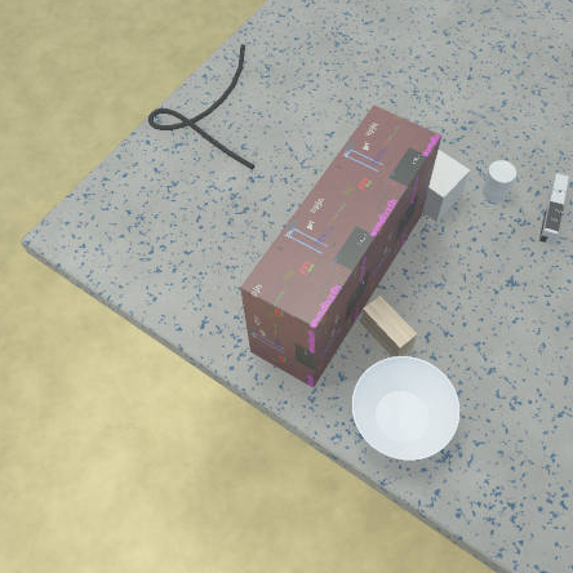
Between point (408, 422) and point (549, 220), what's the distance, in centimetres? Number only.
27.6
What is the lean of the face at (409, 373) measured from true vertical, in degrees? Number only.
40
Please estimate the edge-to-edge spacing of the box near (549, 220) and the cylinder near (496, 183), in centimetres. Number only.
4.4
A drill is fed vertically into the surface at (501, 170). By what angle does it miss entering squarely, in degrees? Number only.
0
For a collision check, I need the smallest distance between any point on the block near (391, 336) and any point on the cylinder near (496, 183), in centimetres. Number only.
19.2
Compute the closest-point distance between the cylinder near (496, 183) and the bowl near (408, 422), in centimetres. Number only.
23.0
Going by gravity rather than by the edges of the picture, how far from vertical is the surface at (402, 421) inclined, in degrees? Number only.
90
